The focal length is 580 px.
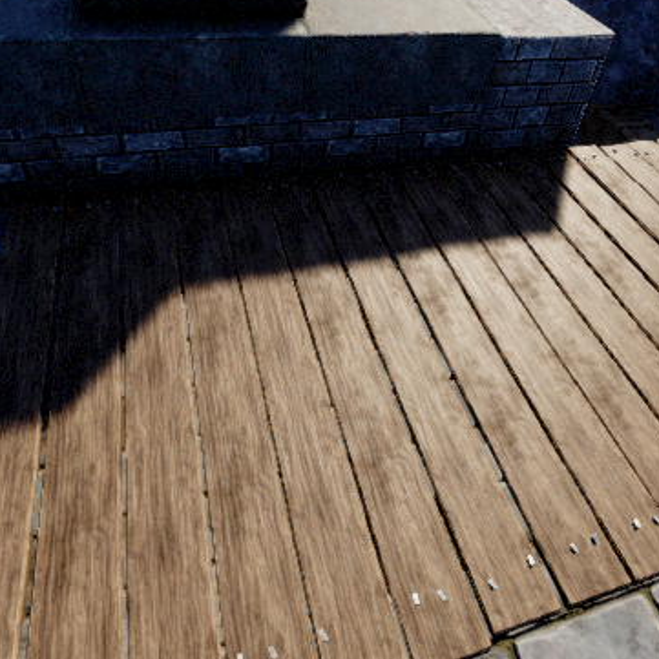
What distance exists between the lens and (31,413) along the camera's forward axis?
2.81 metres

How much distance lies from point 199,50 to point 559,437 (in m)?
2.89

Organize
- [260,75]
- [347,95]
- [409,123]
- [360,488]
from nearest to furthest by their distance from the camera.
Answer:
[360,488], [260,75], [347,95], [409,123]

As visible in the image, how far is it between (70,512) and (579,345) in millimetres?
2587

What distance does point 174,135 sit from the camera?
12.1 feet

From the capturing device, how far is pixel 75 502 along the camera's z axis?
2.57 m

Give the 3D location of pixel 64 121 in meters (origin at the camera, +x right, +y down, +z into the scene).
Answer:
(-1.56, -1.25, 3.45)

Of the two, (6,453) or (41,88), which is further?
(41,88)

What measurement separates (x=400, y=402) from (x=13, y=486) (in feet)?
5.49

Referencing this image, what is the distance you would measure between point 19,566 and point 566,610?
208 centimetres

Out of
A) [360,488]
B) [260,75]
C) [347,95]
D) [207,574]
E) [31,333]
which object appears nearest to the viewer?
[207,574]

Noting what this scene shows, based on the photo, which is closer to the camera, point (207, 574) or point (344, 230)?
point (207, 574)

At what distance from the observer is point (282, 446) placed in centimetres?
276

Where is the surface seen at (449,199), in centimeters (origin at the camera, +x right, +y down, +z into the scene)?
(87, -94, 404)

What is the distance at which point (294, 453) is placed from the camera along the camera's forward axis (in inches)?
108

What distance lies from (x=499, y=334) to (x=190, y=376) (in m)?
1.66

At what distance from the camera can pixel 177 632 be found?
2.30 meters

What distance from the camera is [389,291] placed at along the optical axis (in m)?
3.42

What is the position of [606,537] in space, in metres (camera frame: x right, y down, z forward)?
(1.20, 0.87, 2.59)

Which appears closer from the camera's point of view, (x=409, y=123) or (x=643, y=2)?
(x=409, y=123)

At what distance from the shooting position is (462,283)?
3.50m

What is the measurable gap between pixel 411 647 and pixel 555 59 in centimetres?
375

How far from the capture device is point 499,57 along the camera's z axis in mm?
3807
